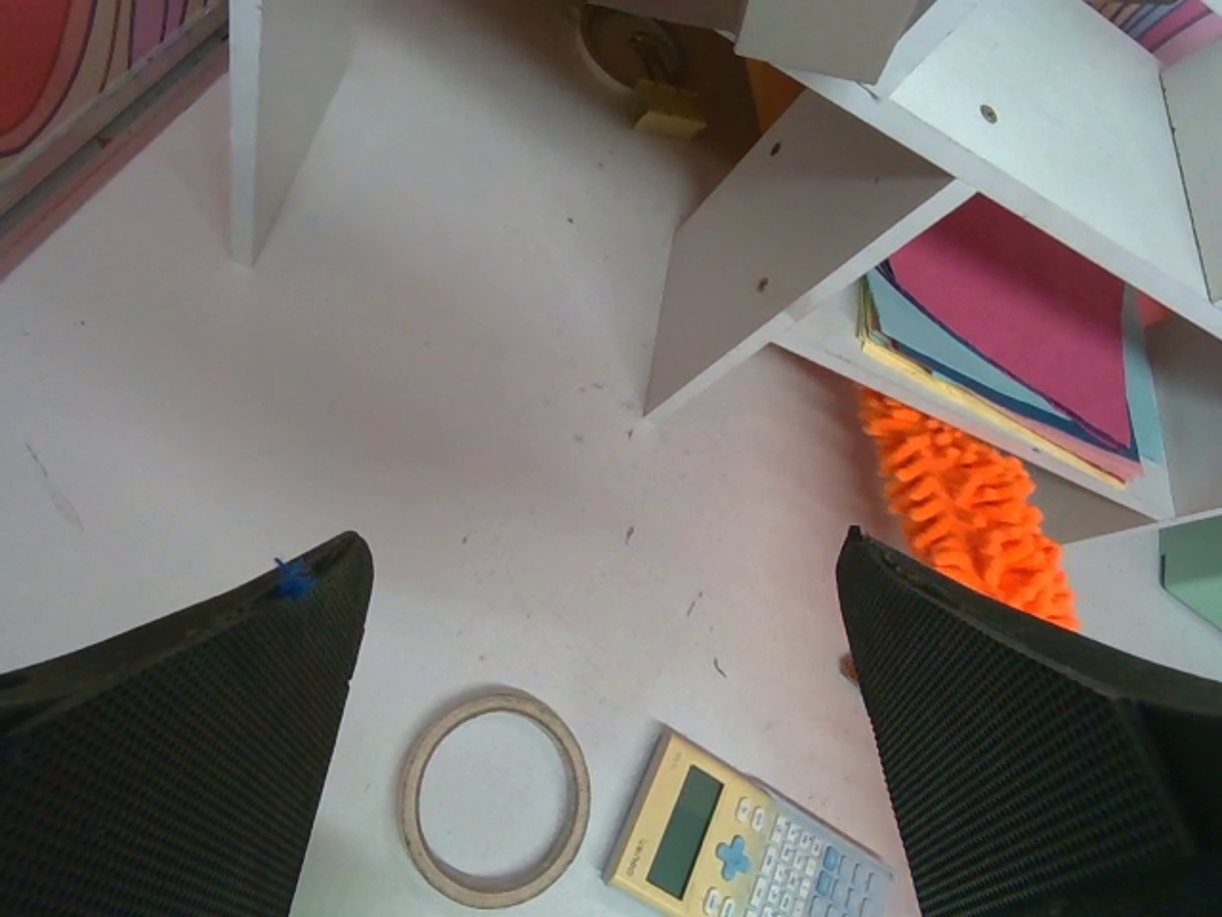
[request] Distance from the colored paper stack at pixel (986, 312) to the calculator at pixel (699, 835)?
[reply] 13.0 inches
